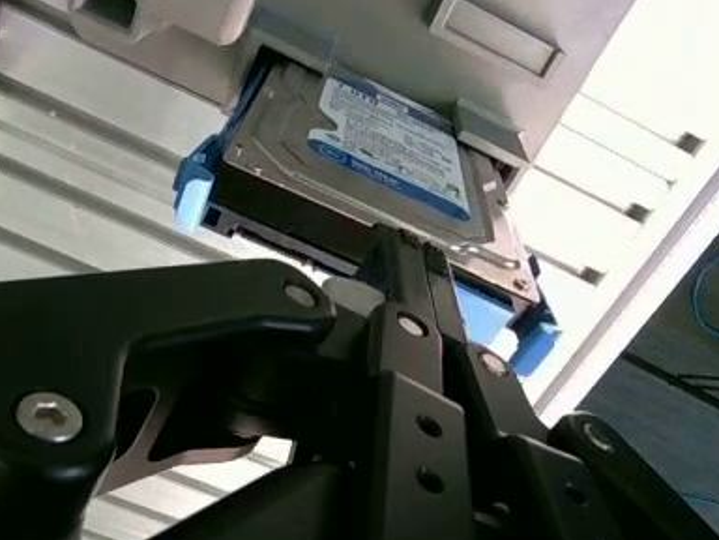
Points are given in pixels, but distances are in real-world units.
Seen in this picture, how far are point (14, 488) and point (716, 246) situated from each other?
1.400 meters

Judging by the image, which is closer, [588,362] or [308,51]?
[308,51]

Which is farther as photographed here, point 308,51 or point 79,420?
point 308,51

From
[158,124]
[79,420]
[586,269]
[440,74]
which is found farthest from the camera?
[586,269]

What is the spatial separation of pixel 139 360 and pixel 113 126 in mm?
298

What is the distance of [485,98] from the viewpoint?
34.0cm

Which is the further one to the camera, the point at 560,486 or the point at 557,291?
the point at 557,291

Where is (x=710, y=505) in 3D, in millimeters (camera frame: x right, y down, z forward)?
(758, 507, 1566)

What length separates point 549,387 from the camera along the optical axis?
1.400 feet

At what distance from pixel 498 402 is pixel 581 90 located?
26.4 centimetres

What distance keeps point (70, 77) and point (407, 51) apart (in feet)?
0.518

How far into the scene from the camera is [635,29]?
332mm

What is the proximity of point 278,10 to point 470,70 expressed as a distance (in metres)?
0.088

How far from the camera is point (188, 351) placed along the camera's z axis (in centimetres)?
9.6

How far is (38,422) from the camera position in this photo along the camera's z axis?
0.071 metres

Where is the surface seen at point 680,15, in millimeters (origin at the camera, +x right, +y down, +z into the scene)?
(139, -110, 330)

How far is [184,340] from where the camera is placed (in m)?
0.095

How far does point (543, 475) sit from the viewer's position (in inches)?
3.67

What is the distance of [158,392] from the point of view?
3.82 inches

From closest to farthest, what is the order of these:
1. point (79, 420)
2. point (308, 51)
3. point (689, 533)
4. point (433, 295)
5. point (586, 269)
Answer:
point (79, 420) → point (689, 533) → point (433, 295) → point (308, 51) → point (586, 269)

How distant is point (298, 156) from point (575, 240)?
205 mm

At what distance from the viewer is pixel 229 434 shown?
10.8 centimetres

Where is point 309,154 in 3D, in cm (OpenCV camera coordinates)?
(-1.5, -3.5, 22.9)
